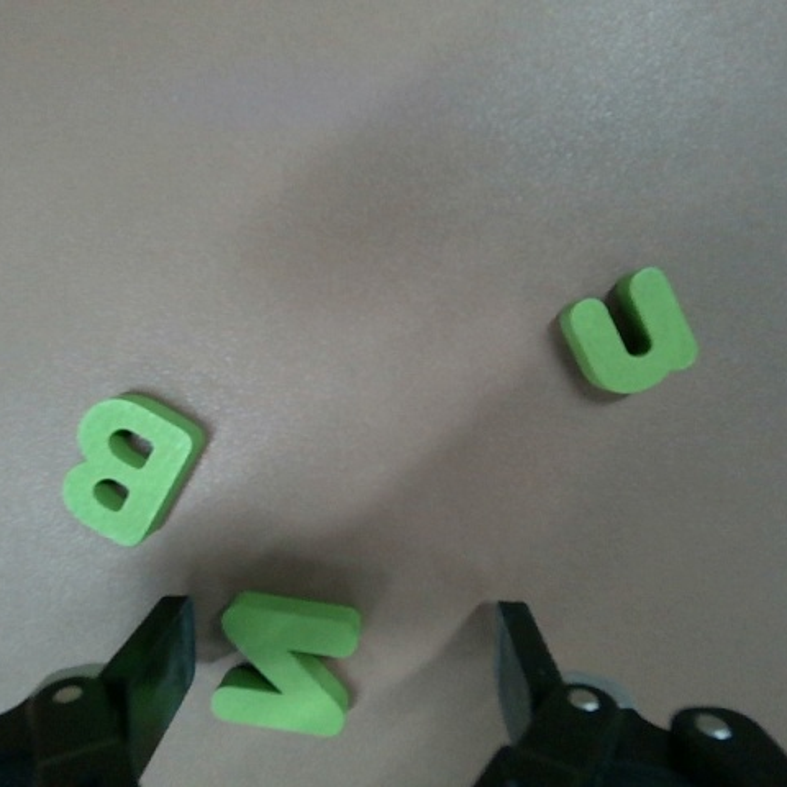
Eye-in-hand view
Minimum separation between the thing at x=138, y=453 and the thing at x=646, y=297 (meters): 0.08 metres
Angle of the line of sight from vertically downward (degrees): 6°
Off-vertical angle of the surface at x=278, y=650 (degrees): 89°
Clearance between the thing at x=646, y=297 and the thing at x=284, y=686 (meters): 0.08 metres
